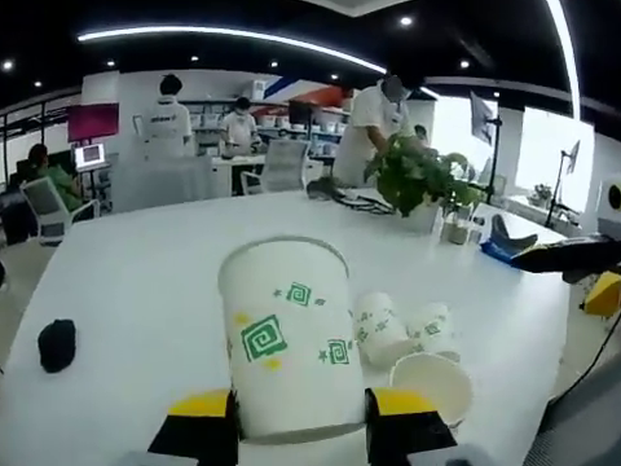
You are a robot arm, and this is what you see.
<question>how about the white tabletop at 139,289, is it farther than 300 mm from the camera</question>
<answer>yes</answer>
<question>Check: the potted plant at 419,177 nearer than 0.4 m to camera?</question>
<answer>no</answer>
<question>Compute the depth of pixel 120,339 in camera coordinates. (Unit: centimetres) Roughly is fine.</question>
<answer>29 cm</answer>
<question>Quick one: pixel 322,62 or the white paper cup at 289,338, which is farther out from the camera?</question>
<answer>pixel 322,62</answer>
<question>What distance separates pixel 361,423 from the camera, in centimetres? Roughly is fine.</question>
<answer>8 cm</answer>
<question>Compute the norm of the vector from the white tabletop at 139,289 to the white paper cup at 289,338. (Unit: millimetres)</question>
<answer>447 mm</answer>
